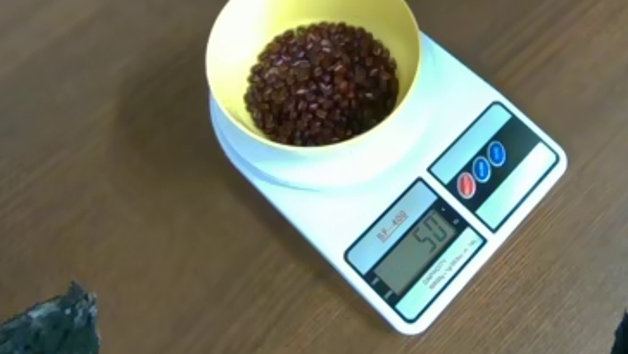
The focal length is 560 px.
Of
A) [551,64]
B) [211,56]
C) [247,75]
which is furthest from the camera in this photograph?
[551,64]

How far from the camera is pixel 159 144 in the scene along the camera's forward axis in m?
0.392

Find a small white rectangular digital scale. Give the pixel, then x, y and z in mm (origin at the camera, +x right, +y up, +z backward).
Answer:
[452, 82], at (91, 62, -358)

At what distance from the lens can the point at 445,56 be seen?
0.366m

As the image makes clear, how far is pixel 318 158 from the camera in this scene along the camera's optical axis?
314mm

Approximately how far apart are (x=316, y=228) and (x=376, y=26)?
12.9 cm

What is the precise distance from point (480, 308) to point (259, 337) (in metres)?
0.131

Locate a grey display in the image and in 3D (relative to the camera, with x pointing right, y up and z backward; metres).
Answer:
(414, 246), at (0.060, -0.040, -0.330)

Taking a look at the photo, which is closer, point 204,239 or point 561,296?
point 561,296

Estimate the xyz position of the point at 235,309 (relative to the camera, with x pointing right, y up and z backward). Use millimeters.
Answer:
(-46, -79, -348)

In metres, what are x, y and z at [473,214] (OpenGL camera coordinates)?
(0.097, -0.023, -0.334)

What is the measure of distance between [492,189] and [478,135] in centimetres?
3.5

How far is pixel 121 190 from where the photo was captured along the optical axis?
0.383m

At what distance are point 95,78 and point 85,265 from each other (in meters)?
0.135

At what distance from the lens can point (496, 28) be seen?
39.4 centimetres

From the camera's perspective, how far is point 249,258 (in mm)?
358

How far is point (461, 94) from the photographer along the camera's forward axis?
0.355 meters

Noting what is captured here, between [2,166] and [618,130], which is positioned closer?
[618,130]

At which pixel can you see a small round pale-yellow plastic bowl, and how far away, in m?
[228, 47], 0.327 m

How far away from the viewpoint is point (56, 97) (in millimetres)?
414
